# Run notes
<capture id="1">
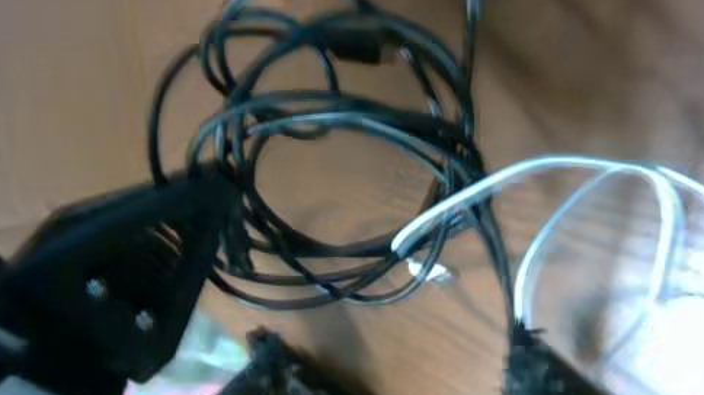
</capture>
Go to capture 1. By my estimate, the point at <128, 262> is 0.177 m from the camera.
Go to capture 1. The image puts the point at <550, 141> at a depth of 0.253 m.
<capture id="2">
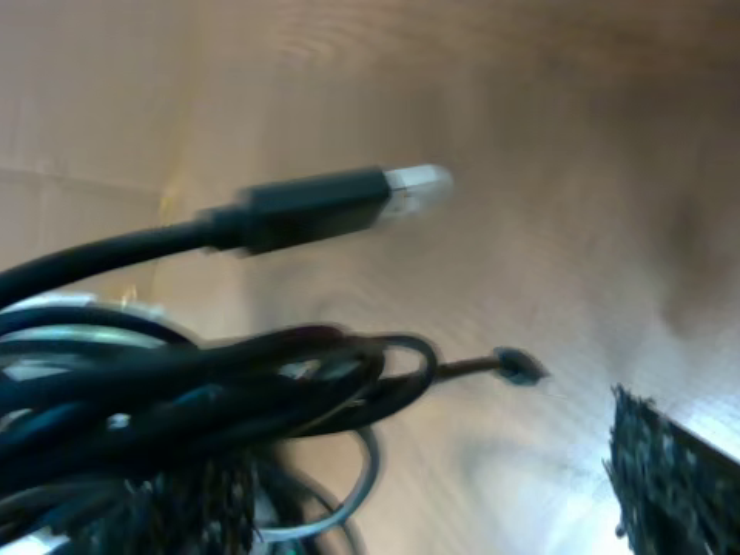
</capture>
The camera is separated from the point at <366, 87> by 0.411 m.
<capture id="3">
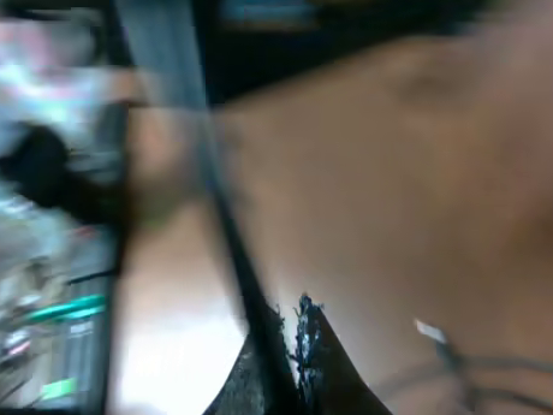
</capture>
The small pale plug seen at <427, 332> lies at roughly 0.339 m from the camera.
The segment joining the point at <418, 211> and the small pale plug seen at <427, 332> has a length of 0.119 m.
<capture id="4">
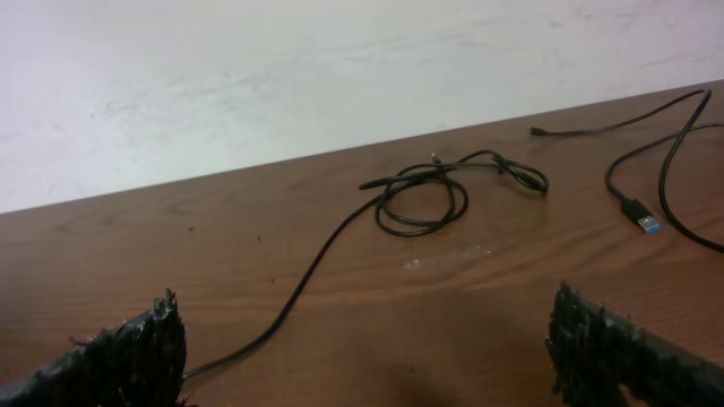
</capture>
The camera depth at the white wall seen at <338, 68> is 0.547 m.
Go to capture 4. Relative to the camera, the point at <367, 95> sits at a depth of 0.567 m.
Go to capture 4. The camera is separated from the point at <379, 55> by 0.538 m.
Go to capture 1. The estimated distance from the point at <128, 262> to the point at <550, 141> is 0.212 m.
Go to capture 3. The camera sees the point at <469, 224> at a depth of 0.371 m.
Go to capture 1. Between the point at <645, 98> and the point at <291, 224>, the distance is 0.367 m.
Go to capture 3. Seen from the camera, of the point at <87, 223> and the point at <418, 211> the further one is the point at <87, 223>.
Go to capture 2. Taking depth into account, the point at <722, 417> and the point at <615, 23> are 0.183 m apart.
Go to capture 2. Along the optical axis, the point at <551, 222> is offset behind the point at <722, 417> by 0.072 m.
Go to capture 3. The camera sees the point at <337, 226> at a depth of 0.415 m.
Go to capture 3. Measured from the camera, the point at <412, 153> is 0.426 m away.
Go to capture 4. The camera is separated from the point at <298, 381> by 0.273 m.
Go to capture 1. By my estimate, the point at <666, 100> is 0.203 m from the camera.
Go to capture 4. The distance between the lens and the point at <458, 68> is 0.548 m.
